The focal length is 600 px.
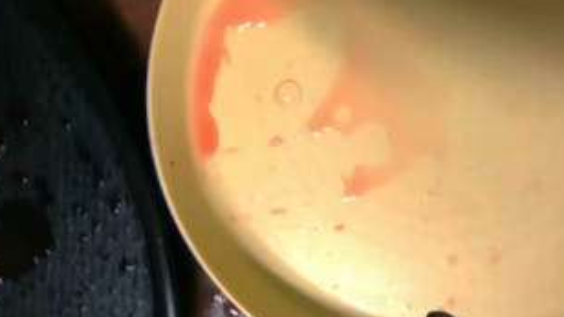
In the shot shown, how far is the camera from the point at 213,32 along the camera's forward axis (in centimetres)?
20.5

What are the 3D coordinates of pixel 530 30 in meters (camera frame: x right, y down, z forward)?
(0.076, -0.040, 0.194)

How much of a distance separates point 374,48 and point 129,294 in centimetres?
13.1

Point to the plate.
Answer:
[484, 83]

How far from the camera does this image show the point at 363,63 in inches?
7.95

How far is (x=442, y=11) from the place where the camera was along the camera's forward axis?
0.647 ft

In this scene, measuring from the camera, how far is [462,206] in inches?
8.05

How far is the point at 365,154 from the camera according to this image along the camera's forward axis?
20.7 centimetres

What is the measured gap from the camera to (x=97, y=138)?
22.5 centimetres

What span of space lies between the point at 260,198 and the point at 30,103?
10.2 cm

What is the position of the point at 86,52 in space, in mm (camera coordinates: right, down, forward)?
(-76, -41, 223)

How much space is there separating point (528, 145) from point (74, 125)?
0.530ft

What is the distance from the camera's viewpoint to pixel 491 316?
0.682 ft

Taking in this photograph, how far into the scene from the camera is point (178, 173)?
8.21 inches

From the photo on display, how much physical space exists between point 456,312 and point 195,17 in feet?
0.439
